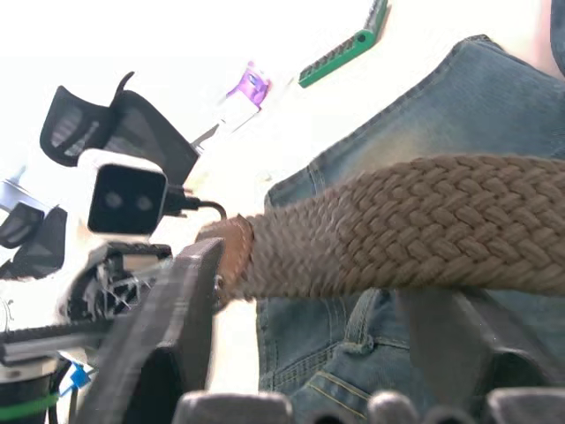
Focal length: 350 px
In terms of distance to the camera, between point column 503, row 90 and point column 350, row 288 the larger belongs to point column 503, row 90.
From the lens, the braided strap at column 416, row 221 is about 8 centimeters away.
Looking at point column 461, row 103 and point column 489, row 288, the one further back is point column 461, row 103.
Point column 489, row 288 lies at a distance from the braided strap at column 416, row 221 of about 2 centimeters.
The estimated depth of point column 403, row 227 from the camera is 8 centimeters.
